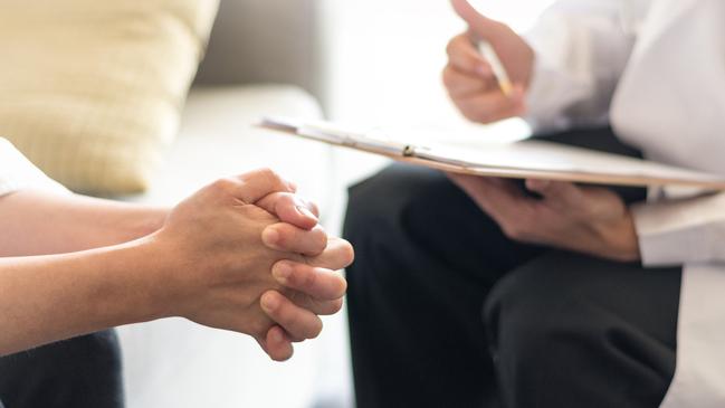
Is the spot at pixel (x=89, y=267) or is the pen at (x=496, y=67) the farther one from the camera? pen at (x=496, y=67)
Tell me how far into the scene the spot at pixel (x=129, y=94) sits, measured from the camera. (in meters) 1.41
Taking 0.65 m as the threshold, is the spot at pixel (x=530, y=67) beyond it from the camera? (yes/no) yes
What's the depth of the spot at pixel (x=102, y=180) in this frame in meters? 1.33
